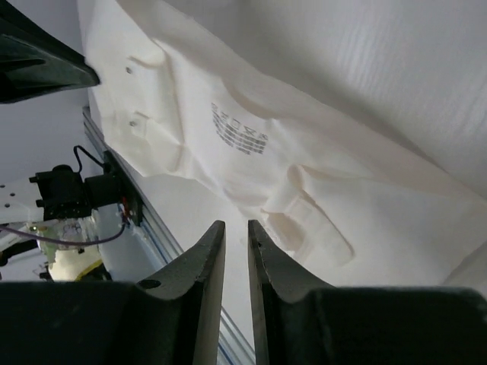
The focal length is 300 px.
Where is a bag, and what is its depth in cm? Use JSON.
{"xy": [362, 211], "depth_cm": 16.4}
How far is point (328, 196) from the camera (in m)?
0.171
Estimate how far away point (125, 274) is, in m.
0.791
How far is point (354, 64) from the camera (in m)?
0.162
